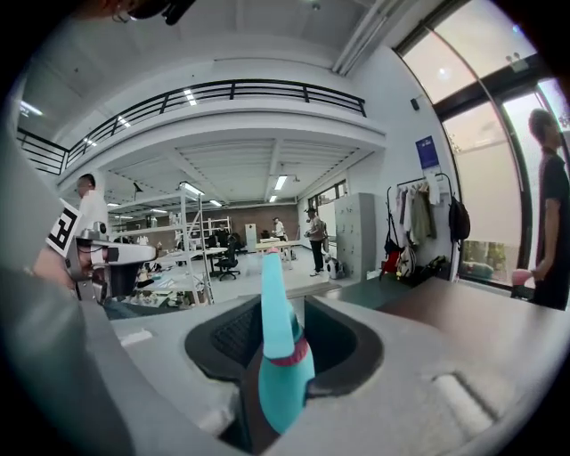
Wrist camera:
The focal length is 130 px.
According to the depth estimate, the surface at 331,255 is 4.26 meters from the camera.
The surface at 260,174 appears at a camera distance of 3.54 meters.
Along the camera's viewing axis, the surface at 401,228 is 1.50 meters out.
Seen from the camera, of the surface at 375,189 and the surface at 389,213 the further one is the surface at 375,189.
